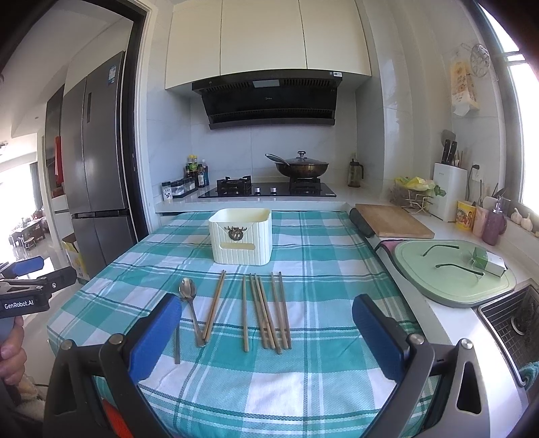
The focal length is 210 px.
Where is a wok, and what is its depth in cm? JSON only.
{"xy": [302, 166], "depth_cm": 106.6}
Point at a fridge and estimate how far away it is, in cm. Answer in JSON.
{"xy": [94, 181], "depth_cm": 99.6}
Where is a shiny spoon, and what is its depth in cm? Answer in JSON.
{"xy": [188, 289], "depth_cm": 43.8}
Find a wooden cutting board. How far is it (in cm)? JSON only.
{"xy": [388, 221], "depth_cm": 61.4}
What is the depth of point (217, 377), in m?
0.25
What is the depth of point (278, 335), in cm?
33.4
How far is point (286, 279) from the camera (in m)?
0.50
